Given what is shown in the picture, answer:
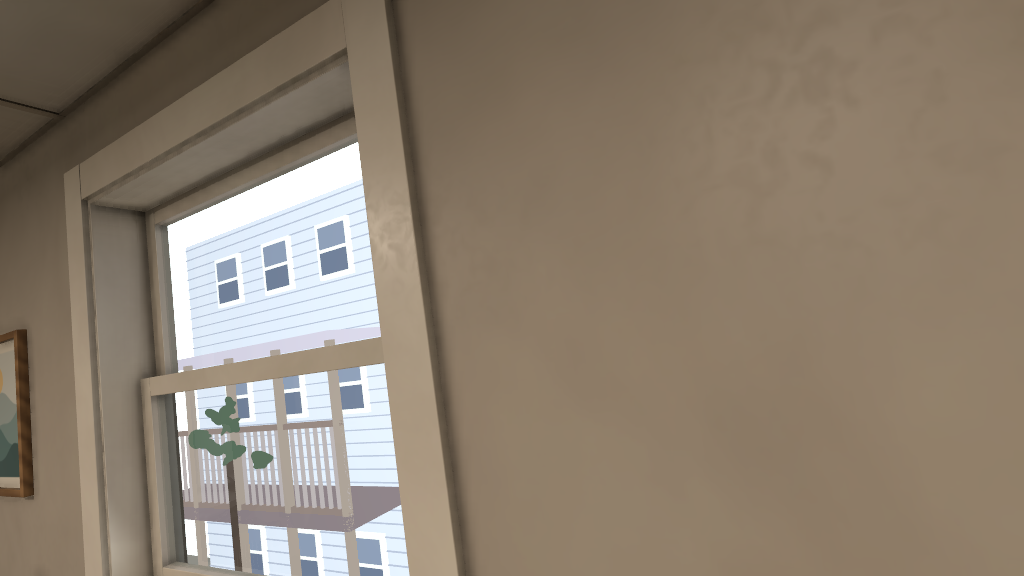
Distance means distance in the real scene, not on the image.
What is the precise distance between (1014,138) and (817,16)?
0.173 m

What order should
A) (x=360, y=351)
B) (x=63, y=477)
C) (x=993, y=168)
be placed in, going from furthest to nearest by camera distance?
(x=63, y=477) > (x=360, y=351) > (x=993, y=168)

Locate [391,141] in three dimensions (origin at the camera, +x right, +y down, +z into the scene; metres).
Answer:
(-0.153, -0.187, 0.630)

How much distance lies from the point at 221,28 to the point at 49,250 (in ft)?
2.483

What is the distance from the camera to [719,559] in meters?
0.450

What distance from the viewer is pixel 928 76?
1.262 ft

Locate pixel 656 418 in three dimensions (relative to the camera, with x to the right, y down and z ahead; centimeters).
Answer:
(14.0, 12.6, 47.9)

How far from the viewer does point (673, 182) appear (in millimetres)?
476

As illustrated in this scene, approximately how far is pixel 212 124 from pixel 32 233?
786mm

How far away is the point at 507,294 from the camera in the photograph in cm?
56.2

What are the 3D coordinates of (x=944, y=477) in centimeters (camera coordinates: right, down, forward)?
(32.8, 14.4, 37.5)

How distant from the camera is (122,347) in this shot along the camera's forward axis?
1062 mm

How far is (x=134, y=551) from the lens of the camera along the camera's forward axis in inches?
40.04

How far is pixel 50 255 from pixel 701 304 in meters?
1.437

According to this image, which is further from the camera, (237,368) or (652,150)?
(237,368)

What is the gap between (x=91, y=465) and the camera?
3.292 feet

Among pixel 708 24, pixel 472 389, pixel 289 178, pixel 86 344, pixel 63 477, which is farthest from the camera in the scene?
pixel 289 178

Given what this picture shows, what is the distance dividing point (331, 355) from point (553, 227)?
455 millimetres

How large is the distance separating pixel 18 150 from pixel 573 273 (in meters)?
1.533

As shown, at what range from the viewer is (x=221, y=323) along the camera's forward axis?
301.32 inches

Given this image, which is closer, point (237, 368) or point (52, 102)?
point (237, 368)

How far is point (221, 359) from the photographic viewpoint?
19.971 feet

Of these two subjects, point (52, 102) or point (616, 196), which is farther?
point (52, 102)
